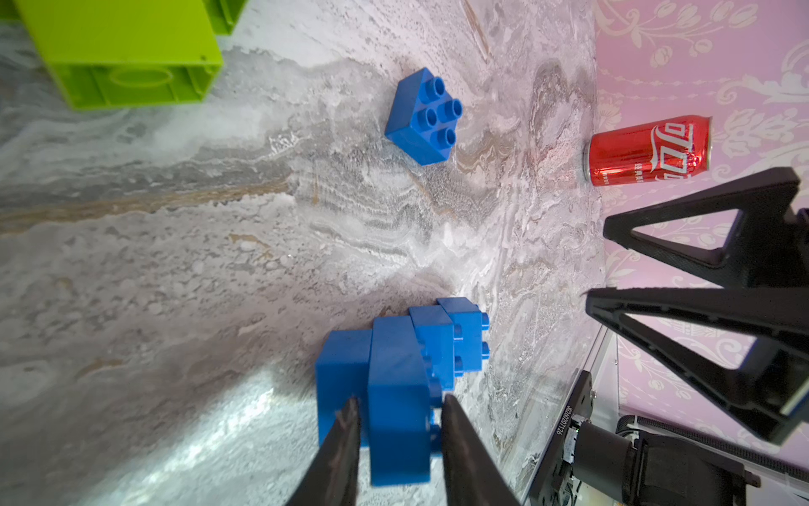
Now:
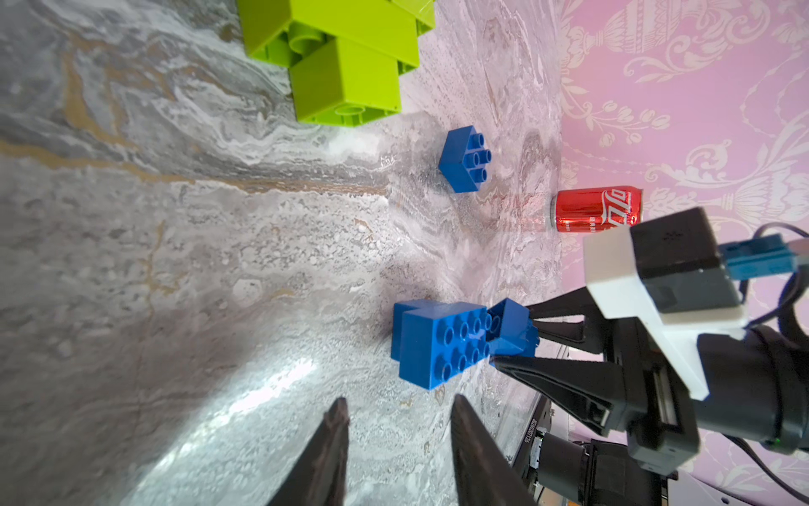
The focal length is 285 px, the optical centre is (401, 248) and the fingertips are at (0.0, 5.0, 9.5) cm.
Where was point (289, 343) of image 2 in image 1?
[129, 428]
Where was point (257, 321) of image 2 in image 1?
[53, 415]
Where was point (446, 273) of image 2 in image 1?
[416, 272]
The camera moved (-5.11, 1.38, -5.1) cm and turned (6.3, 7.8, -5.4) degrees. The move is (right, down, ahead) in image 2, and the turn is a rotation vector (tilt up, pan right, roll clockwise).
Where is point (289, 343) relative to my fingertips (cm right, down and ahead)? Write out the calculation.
Match in image 1: (129, 428)
Lens distortion: small
Without the rotation = (129, 428) rotated by (-6.3, -7.8, 5.4) degrees = (-10, 476)
Parallax in x = -10 - 289 = -299 px
Pixels from centre = -10 - 401 = -411 px
Depth = (focal length * move right - pixels from centre * move ahead) / parallax = (285 * (-5.11) - (-411) * (-5.1)) / (-299) = (-1456.35 - 2096.1) / (-299) = -3552.45 / (-299) = 11.9 cm
Right of the camera: about -4.7 cm
Down from the camera: about 3.7 cm
From the fingertips = (right, down, depth) - fingertips = (-4.7, 3.7, 11.9) - (0.0, 5.0, 9.5) = (-4.7, -1.3, 2.4) cm
Would closing now pinch that exact spot? no
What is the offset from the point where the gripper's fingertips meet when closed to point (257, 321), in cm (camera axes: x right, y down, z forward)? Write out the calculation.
Match in image 1: (53, 415)
Lens distortion: small
Without the rotation = (53, 415) rotated by (-6.3, -7.8, 5.4) degrees = (-123, 458)
Parallax in x = -123 - 257 = -380 px
Pixels from centre = -123 - 401 = -524 px
Depth = (focal length * move right - pixels from centre * move ahead) / parallax = (285 * (-5.11) - (-524) * (-5.1)) / (-380) = (-1456.35 - 2672.4) / (-380) = -4128.75 / (-380) = 10.9 cm
Right of the camera: about -5.5 cm
Down from the camera: about 2.6 cm
From the fingertips = (right, down, depth) - fingertips = (-5.5, 2.6, 10.9) - (0.0, 5.0, 9.5) = (-5.5, -2.4, 1.4) cm
Would closing now pinch that exact spot? no
